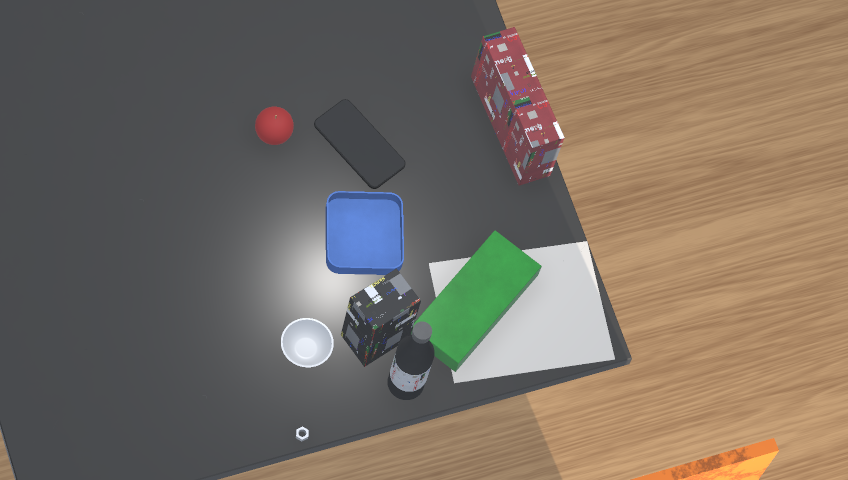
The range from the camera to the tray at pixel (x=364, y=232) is 15.5 feet.
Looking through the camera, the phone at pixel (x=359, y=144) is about 15.7 feet away.
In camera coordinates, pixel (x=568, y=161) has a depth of 18.2 feet.
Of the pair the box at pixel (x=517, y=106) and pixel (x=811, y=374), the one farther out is pixel (x=811, y=374).
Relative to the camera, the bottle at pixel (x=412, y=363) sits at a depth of 14.7 feet.
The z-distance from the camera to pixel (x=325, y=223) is 15.5 feet.
